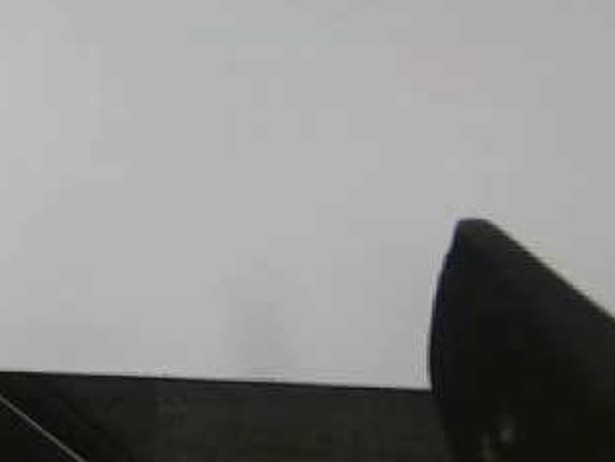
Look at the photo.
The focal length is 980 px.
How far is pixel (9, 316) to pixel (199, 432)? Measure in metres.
0.576 metres
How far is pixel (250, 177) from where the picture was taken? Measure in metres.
0.296 metres
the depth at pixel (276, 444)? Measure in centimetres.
84.9 centimetres
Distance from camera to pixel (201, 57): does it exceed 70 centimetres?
no
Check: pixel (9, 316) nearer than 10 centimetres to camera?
no
